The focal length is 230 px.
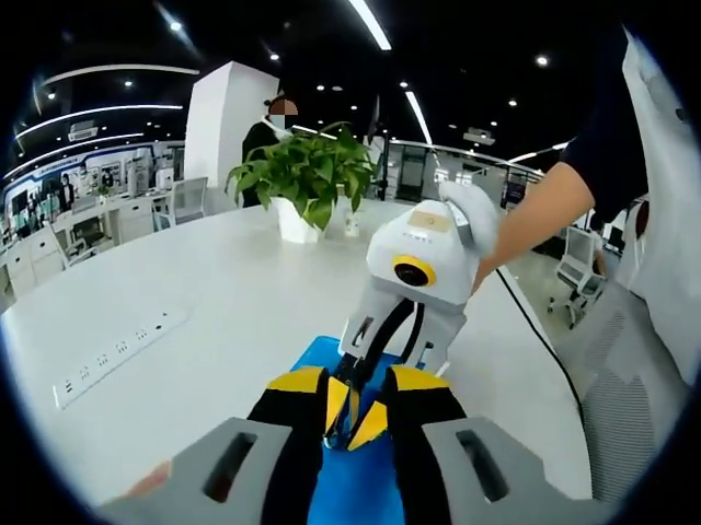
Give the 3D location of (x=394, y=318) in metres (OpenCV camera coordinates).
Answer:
(0.031, 0.044, 0.180)

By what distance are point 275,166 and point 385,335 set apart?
0.508 m

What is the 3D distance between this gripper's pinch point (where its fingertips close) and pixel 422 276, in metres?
0.065

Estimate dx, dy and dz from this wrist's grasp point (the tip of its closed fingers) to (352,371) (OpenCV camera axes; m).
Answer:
(-0.006, 0.021, 0.043)

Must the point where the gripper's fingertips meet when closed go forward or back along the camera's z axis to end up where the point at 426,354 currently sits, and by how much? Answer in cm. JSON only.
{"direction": "forward", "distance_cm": 3.6}

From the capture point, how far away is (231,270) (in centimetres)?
44.4

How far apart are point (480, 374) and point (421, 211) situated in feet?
0.769

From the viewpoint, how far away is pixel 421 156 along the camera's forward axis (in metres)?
5.063

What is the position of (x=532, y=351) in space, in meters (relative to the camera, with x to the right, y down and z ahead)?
(0.286, 0.142, 0.272)

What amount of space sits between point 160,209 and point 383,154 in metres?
2.392

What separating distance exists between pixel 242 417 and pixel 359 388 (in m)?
0.124

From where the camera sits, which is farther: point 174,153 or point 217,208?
point 174,153

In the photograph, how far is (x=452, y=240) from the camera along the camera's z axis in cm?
12.3

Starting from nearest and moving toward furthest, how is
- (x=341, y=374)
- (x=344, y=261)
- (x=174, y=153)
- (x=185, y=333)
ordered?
(x=341, y=374) → (x=185, y=333) → (x=344, y=261) → (x=174, y=153)

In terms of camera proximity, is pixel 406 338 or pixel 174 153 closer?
pixel 406 338

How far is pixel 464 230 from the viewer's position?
0.133 metres

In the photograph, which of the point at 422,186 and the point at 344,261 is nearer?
the point at 344,261

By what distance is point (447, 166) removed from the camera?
5.153 m

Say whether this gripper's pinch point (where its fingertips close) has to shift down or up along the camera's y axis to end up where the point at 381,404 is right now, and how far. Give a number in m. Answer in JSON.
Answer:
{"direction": "down", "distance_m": 0.039}

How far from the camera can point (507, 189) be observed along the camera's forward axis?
4.808m

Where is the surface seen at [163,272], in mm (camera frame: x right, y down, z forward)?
(-428, 20, 387)

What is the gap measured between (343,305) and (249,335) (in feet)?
0.523

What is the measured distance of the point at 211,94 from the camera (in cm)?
209.2

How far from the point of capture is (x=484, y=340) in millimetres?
306

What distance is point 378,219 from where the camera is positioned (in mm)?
1061

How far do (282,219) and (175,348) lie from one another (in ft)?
1.571

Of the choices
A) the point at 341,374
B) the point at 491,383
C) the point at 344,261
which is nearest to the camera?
the point at 341,374
